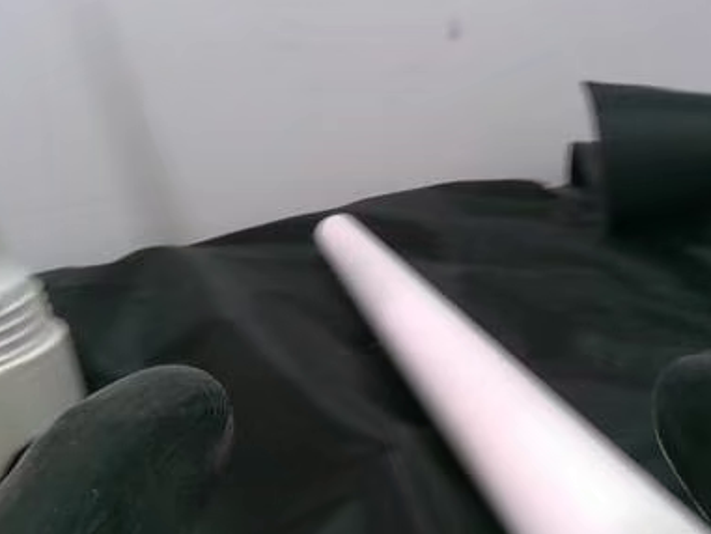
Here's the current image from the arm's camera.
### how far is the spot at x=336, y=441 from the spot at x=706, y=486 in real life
approximately 18.8cm

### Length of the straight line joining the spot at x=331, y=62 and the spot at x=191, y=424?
approximately 48.2cm

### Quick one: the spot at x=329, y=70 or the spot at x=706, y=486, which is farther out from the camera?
the spot at x=329, y=70

